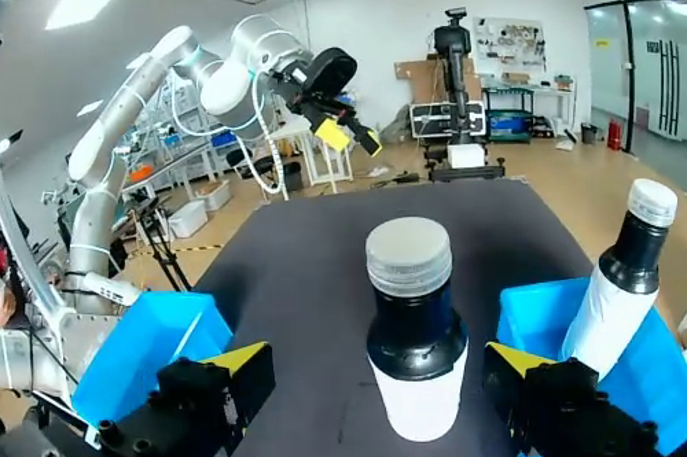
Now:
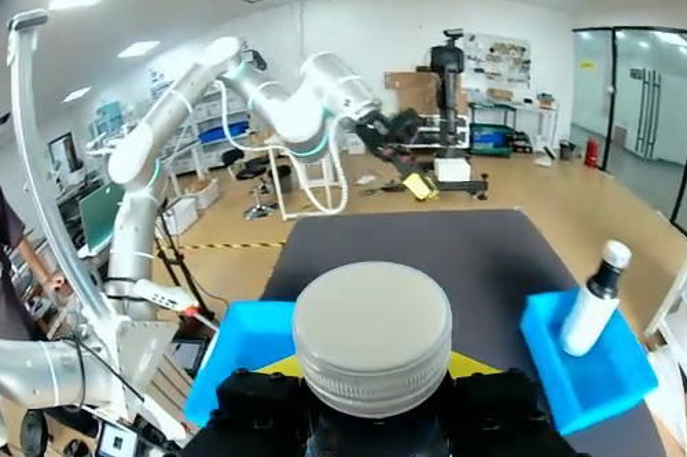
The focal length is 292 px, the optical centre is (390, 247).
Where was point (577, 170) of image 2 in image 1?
[601, 153]
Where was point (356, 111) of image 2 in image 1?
[273, 65]
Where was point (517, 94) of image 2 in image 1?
[533, 76]
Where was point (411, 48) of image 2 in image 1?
[420, 37]
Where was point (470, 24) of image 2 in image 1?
[480, 8]
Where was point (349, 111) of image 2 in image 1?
[266, 66]
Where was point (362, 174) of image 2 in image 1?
[374, 167]
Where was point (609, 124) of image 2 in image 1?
[630, 103]
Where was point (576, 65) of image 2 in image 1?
[591, 44]
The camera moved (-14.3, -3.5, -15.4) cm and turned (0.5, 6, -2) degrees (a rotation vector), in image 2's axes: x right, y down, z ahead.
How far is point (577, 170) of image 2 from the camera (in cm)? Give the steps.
Same point in image 1: (601, 153)
Lens distortion: too large to triangulate
Estimated depth: about 337.5 cm
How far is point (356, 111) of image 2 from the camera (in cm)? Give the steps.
Same point in image 1: (273, 65)
Lens distortion: too large to triangulate
Estimated depth: about 49.1 cm
